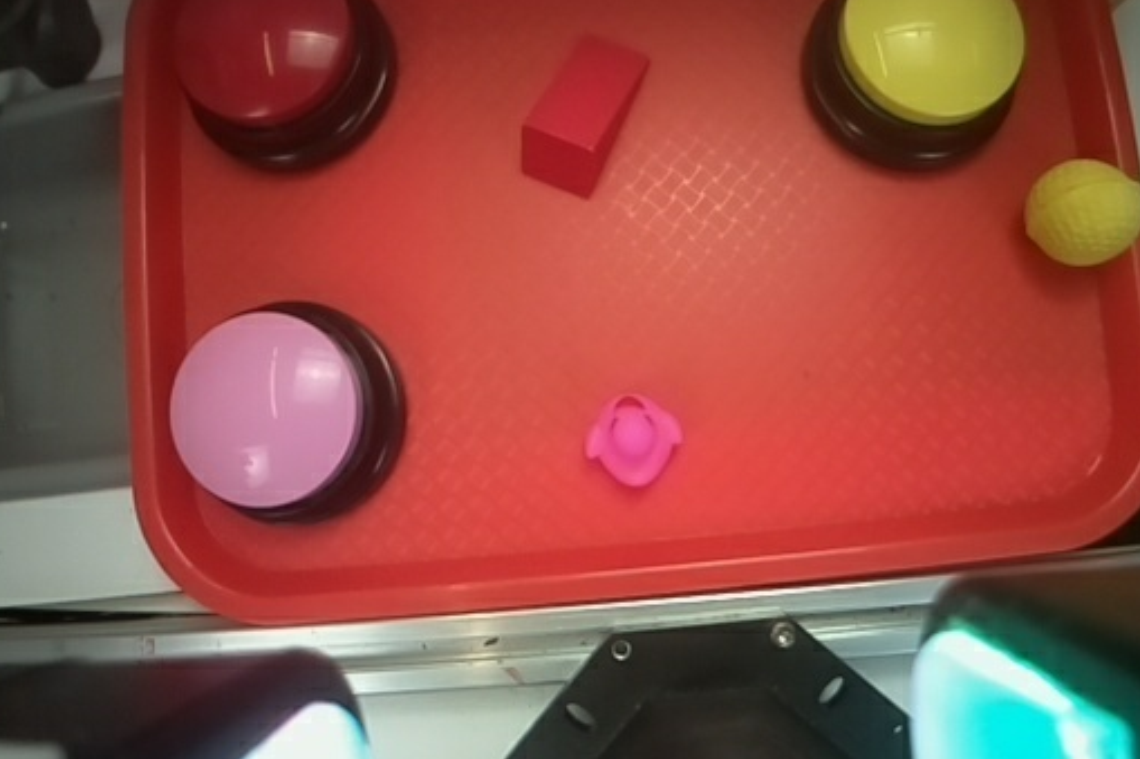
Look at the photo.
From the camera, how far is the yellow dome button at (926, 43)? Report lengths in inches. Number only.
10.3
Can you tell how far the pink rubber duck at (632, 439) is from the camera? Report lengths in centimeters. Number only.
26.6
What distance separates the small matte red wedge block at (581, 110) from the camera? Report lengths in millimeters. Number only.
270
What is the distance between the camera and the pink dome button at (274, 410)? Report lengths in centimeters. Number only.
25.4
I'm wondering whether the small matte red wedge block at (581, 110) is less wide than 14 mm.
nope
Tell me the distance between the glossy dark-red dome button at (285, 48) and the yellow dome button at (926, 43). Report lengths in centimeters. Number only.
23.4
